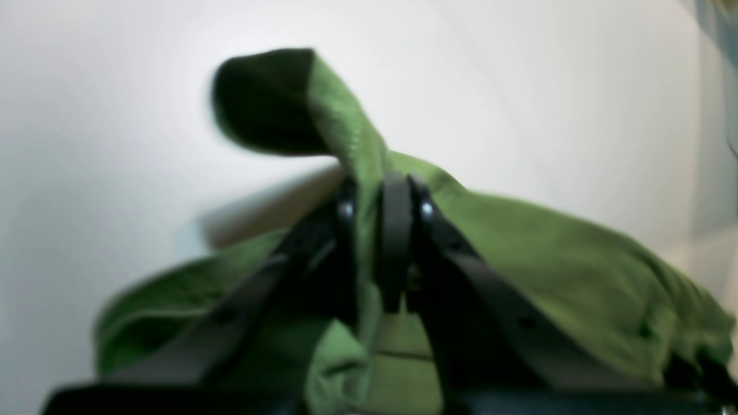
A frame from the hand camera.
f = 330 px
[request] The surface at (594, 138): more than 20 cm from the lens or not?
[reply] yep
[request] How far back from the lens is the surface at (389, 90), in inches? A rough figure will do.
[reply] 10
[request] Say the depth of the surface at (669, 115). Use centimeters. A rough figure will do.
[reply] 40
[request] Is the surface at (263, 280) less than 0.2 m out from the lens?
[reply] yep
